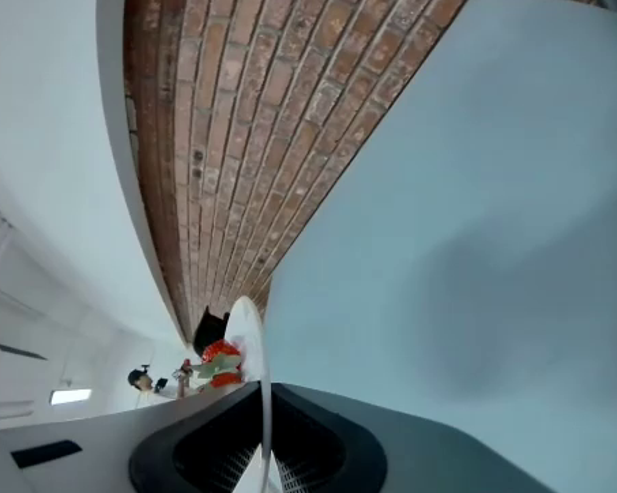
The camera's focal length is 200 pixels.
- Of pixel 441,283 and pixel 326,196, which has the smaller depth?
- pixel 441,283
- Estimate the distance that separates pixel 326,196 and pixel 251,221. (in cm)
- 32.8 cm
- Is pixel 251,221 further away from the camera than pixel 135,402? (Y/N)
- N
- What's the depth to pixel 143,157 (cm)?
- 58.6 cm
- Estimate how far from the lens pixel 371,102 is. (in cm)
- 49.2 cm
